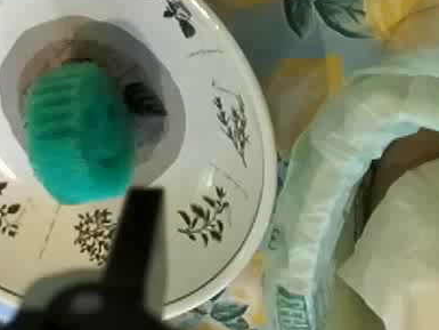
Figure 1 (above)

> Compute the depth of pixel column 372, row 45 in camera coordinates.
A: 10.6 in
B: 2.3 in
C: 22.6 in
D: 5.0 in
C
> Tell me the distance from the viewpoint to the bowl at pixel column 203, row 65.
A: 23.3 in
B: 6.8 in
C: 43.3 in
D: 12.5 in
A
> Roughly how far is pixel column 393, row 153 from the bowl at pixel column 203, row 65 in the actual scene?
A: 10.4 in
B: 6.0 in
B
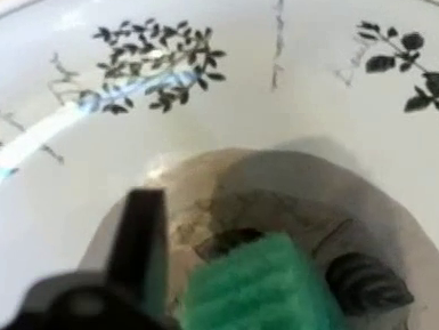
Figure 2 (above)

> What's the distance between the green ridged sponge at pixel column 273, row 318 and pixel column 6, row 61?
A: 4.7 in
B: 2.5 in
A
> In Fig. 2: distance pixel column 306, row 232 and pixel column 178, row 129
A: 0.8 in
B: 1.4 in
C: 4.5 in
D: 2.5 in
D
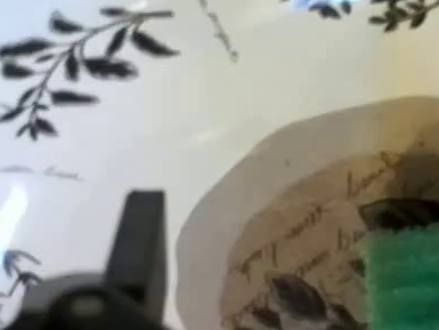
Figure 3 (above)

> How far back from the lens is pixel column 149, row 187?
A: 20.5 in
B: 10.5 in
B
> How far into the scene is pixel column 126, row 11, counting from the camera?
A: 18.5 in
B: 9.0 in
B
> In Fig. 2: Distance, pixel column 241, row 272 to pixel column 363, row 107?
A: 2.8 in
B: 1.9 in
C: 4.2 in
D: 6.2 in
A
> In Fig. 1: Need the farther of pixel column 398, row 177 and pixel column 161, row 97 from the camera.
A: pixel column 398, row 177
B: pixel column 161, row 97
B
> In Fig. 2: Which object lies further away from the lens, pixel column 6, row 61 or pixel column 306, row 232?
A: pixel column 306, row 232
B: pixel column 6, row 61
A
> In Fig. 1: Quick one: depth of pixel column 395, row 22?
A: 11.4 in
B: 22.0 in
B
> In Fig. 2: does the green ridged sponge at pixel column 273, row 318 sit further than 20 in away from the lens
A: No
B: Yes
A
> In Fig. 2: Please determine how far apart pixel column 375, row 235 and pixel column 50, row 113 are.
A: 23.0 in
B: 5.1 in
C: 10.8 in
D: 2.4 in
B
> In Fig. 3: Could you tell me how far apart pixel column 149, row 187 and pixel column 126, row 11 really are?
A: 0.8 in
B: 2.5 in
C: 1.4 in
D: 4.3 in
B
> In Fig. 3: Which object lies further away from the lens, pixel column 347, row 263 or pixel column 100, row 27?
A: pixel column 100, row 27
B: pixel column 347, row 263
B
